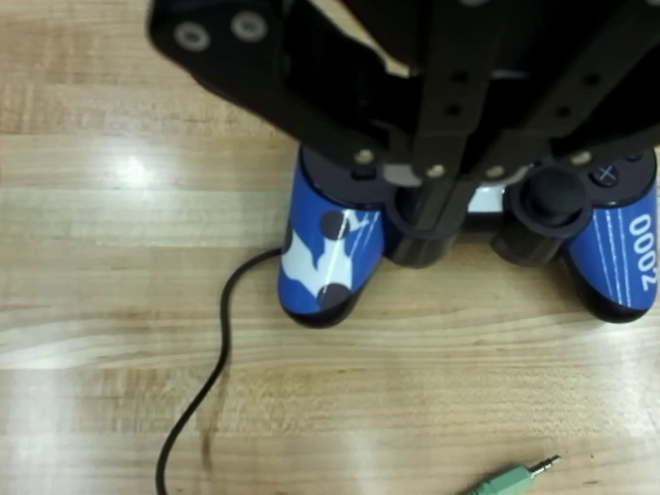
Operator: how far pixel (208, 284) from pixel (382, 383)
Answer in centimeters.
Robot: Approximately 7.8 cm.
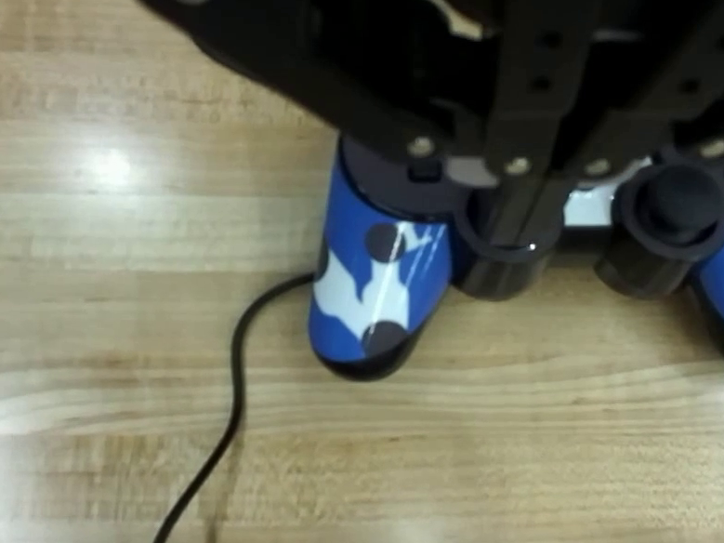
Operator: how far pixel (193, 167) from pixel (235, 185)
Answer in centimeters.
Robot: Approximately 1.4 cm.
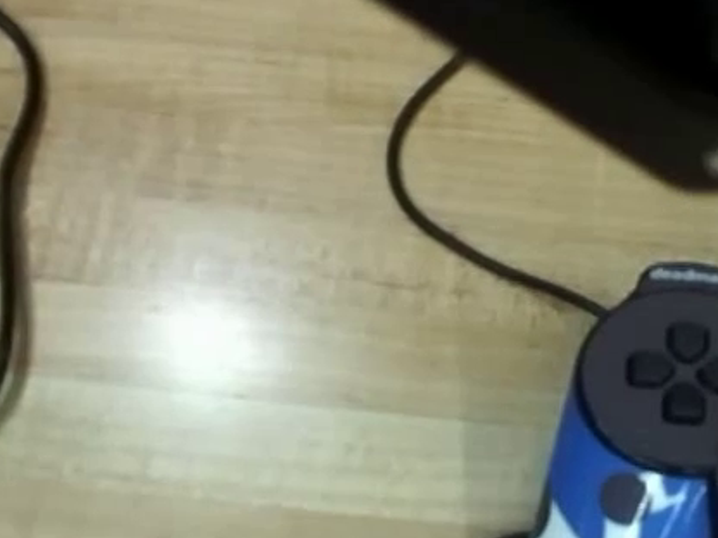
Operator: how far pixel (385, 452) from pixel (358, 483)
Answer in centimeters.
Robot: Approximately 0.8 cm.
